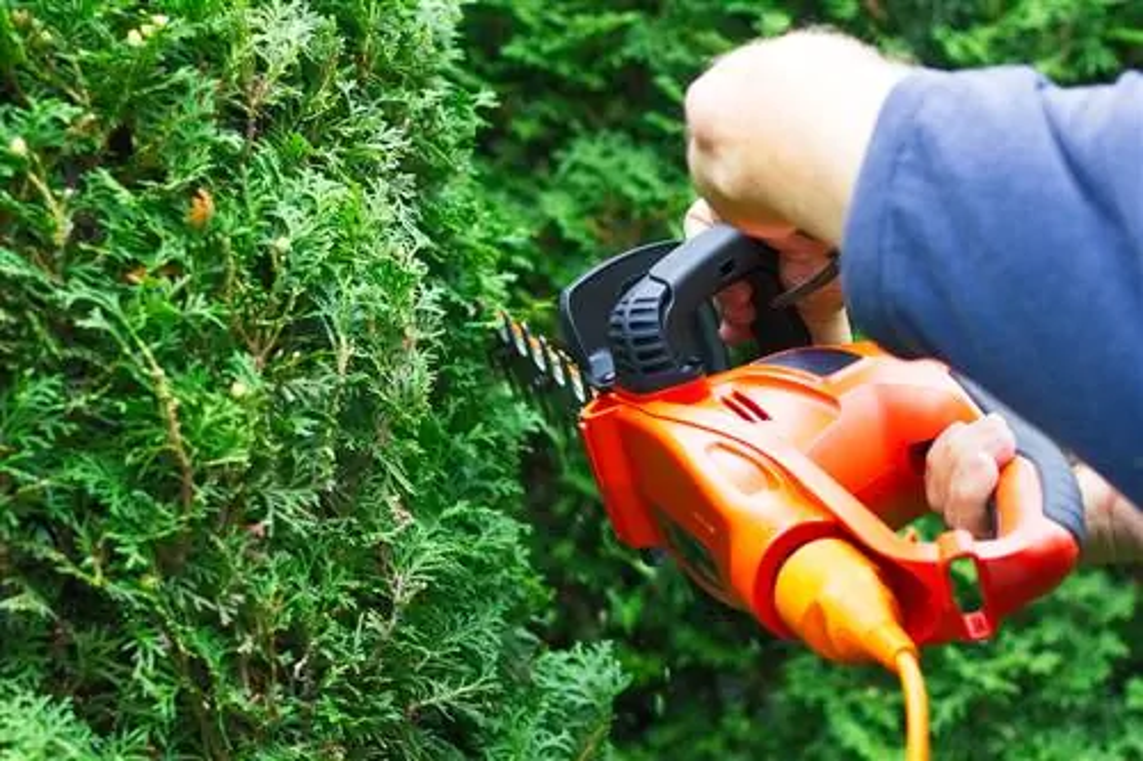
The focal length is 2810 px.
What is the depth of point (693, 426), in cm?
187.2
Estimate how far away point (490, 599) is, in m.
2.04
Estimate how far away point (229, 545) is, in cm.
176.6
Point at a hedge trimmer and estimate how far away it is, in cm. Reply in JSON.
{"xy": [792, 460], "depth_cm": 182.0}
